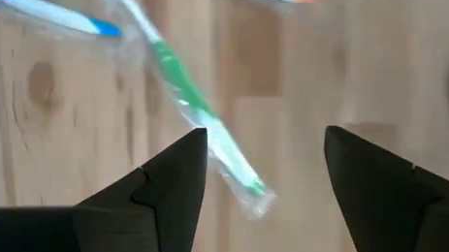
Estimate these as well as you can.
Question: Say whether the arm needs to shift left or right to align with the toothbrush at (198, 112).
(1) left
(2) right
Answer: (1) left

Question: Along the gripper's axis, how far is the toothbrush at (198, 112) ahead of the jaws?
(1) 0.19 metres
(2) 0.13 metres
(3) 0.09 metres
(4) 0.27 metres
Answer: (3) 0.09 metres

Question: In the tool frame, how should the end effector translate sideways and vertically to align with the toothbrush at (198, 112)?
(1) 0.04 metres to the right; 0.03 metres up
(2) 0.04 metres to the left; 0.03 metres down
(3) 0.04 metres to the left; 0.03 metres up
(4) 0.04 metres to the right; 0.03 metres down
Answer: (2) 0.04 metres to the left; 0.03 metres down

